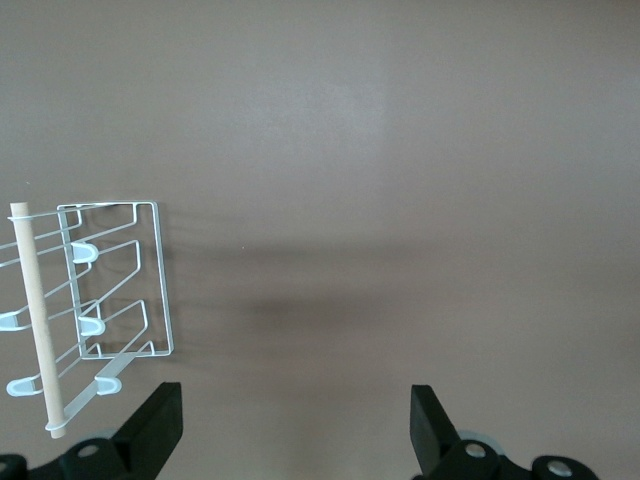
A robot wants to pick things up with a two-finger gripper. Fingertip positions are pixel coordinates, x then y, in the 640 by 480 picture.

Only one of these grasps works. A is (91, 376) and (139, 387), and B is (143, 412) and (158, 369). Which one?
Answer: A

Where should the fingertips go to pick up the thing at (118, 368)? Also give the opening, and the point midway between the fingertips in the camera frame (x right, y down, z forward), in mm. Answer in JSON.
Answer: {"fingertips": [[93, 353], [131, 395]], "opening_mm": 67, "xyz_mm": [-247, 153, 452]}

